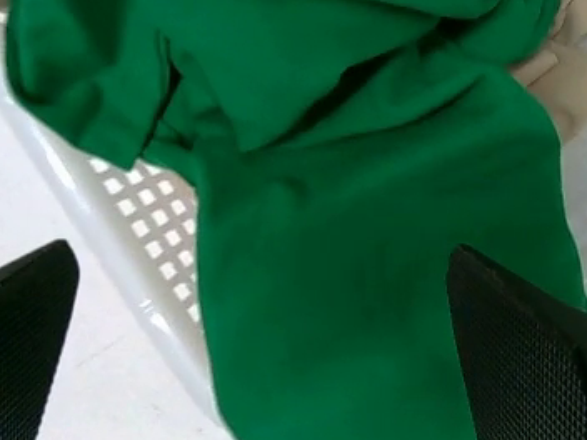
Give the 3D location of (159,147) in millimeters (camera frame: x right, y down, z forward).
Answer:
(-52, -28, 253)

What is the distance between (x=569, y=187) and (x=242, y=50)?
147mm

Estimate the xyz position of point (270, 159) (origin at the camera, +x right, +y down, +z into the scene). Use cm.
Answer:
(-0.8, -2.1, 21.9)

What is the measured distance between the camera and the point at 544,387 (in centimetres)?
9.6

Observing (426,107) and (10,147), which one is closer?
(426,107)

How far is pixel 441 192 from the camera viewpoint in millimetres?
206

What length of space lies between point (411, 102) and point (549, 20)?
92 mm

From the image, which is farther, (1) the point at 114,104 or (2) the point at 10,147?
(2) the point at 10,147

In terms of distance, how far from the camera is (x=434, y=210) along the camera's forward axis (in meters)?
0.205

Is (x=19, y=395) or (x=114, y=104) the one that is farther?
(x=114, y=104)

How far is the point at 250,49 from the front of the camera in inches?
7.78

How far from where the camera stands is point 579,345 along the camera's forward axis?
0.089m

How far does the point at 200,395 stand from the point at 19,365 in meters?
0.143

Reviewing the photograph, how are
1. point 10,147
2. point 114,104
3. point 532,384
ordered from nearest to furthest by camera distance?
1. point 532,384
2. point 114,104
3. point 10,147

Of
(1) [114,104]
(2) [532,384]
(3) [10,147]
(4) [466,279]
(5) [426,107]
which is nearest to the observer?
(2) [532,384]

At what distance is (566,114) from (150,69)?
0.178m

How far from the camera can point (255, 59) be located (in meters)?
0.199

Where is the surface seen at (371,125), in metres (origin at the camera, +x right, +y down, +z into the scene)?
(0.025, -0.031, 0.211)

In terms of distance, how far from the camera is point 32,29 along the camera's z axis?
0.747 ft

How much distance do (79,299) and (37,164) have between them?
15.1 centimetres

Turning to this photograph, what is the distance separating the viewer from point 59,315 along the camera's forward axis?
14.1cm

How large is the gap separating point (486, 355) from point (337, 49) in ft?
0.363

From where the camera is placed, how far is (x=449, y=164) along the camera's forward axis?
20.5cm
